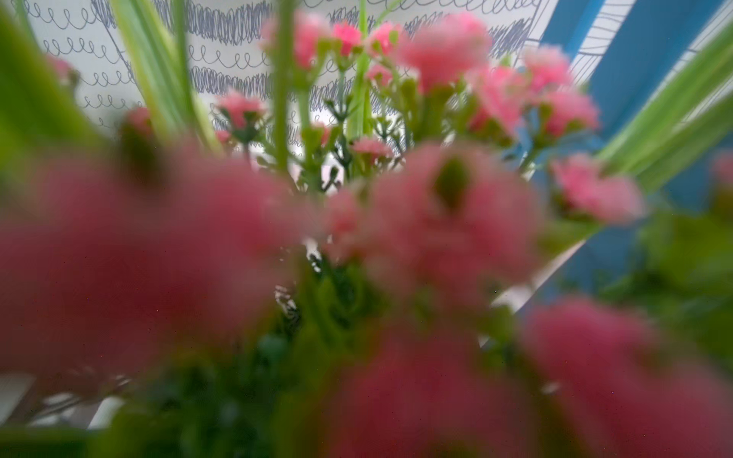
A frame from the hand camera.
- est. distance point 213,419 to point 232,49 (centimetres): 30.8
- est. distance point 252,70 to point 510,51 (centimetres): 26.5
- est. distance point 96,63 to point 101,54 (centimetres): 1.5
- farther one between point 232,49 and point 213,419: point 232,49
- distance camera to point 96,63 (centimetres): 28.1
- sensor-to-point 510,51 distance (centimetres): 25.2
